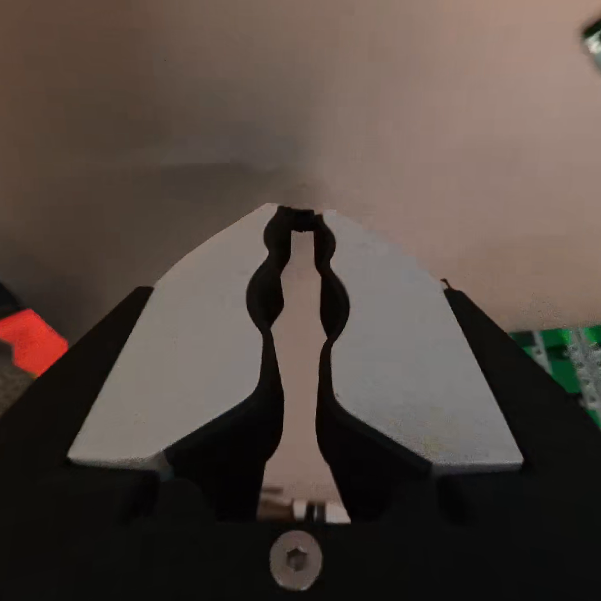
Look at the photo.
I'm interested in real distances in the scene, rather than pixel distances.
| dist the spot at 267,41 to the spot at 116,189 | 83 mm |
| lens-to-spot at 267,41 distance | 112 mm |
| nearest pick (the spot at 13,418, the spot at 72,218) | the spot at 13,418 |
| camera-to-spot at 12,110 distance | 136 mm |
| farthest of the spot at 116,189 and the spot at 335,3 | the spot at 116,189 |
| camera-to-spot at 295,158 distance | 146 mm |
